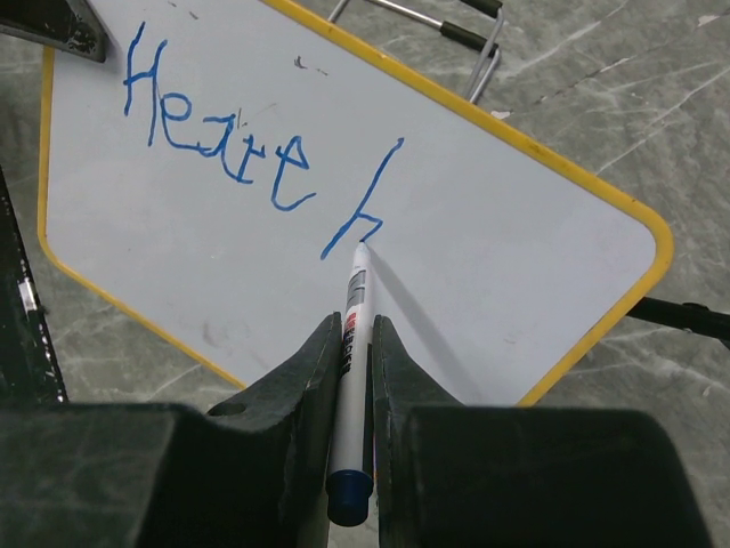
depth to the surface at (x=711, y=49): 0.369m
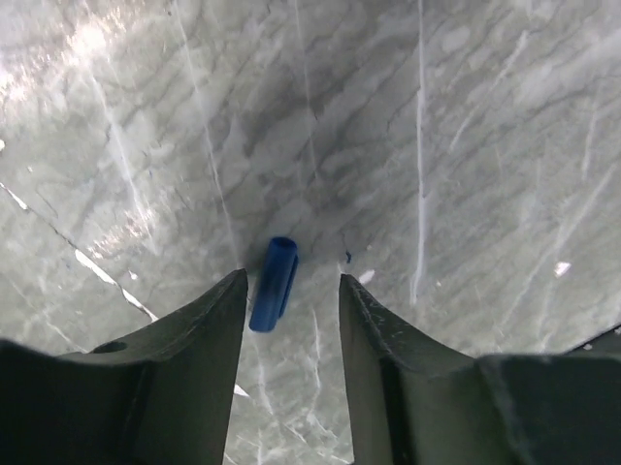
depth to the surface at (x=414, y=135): 0.141m
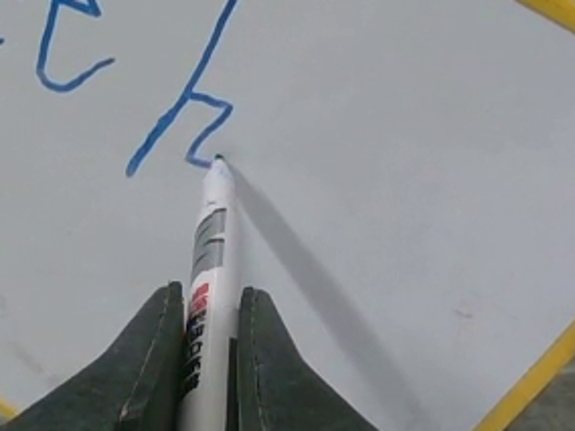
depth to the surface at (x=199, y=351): 0.130m
